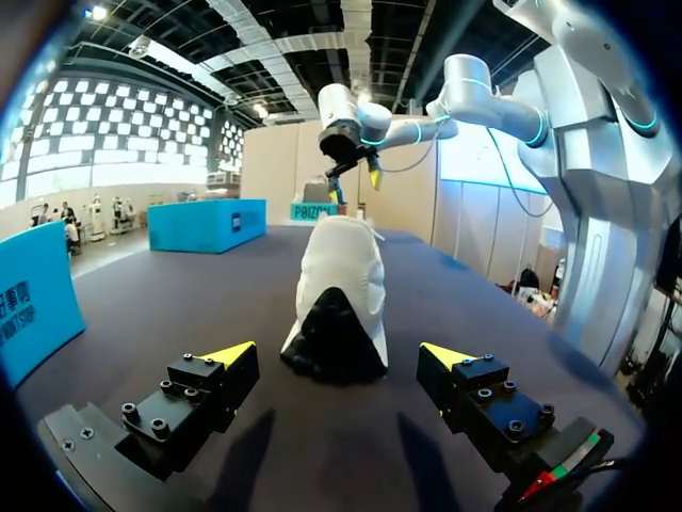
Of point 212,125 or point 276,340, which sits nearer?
point 276,340

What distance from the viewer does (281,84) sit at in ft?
13.192

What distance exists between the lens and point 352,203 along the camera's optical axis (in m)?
2.267

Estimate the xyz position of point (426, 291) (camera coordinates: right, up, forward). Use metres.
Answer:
(0.147, -0.052, 0.358)

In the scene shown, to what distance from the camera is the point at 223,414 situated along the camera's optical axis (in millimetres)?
60

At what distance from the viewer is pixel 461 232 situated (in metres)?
2.165

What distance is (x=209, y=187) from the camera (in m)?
3.741

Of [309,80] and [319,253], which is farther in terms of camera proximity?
[309,80]

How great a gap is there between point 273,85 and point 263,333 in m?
6.486

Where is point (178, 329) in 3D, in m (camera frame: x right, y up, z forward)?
(-0.184, -0.078, 0.201)

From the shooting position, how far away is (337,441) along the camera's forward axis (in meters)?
0.107

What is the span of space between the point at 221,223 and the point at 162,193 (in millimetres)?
5418

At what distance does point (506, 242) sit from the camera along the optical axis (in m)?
2.092

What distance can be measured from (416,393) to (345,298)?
98 mm

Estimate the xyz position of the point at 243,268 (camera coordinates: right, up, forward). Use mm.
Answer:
(-194, -15, 428)

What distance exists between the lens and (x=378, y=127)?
53.8 cm

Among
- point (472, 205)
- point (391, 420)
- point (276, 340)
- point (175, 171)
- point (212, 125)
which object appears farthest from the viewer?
point (212, 125)

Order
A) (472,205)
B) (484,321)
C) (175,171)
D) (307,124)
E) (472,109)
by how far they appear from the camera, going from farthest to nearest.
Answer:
(175,171)
(307,124)
(472,205)
(472,109)
(484,321)

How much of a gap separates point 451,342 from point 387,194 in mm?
2156

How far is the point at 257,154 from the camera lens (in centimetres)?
248.4

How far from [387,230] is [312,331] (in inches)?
38.71

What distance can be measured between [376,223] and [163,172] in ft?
17.025

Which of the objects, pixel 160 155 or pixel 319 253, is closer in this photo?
pixel 319 253
